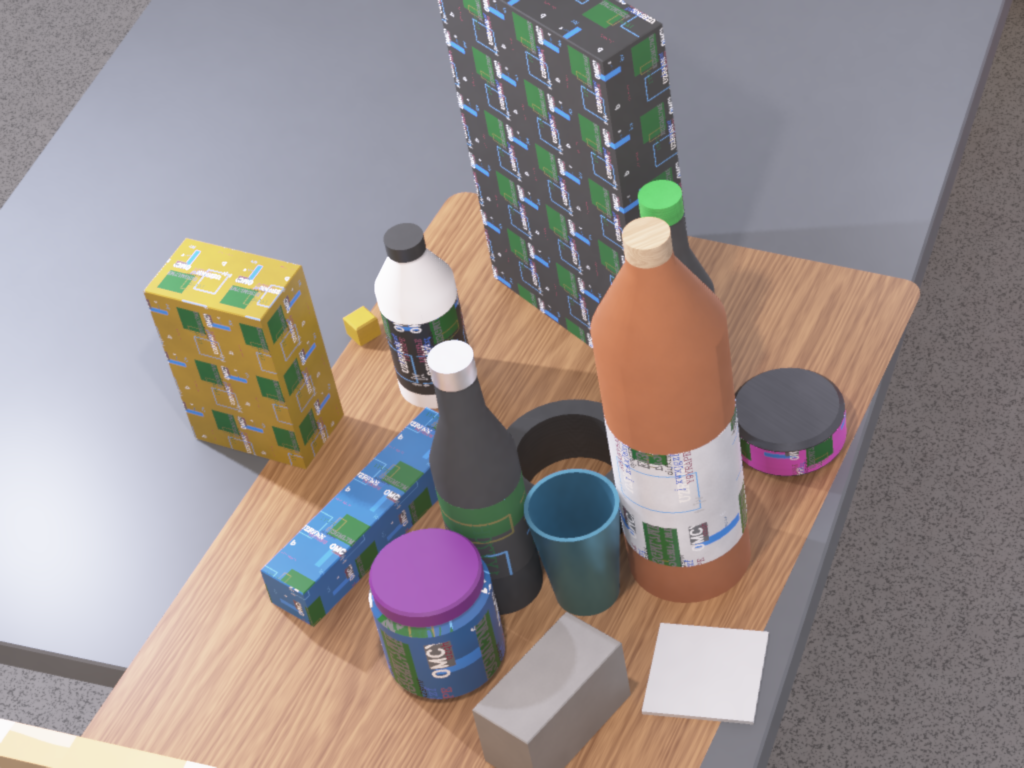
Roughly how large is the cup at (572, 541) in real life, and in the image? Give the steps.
True size ~ 10.5 cm
Endpoints: (570, 469), (574, 614)
Size in the image = sqrt((574 - 570)**2 + (614 - 469)**2) = 145 px
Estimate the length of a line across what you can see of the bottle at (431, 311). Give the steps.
True size ~ 5.9 cm
Endpoints: (383, 324), (459, 305)
Size in the image = sqrt((459 - 383)**2 + (324 - 305)**2) = 78 px
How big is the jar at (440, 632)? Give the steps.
True size ~ 11.8 cm
Endpoints: (415, 531), (456, 696)
Size in the image = sqrt((456 - 415)**2 + (696 - 531)**2) = 170 px
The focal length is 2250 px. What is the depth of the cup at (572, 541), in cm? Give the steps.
Distance = focal length * true size / size in the image = 2250 * 10.5 / 145 = 162.9 cm
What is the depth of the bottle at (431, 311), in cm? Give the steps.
Distance = focal length * true size / size in the image = 2250 * 5.9 / 78 = 170.2 cm
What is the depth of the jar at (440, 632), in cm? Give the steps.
Distance = focal length * true size / size in the image = 2250 * 11.8 / 170 = 156.2 cm
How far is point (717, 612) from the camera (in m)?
1.577
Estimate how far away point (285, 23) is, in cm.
214.5
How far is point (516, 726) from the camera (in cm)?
146.0
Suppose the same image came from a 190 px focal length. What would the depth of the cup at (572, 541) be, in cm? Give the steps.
Distance = focal length * true size / size in the image = 190 * 10.5 / 145 = 13.8 cm
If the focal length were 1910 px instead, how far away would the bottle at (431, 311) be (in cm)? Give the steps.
Distance = focal length * true size / size in the image = 1910 * 5.9 / 78 = 144.5 cm
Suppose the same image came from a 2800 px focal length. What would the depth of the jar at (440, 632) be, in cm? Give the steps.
Distance = focal length * true size / size in the image = 2800 * 11.8 / 170 = 194.4 cm
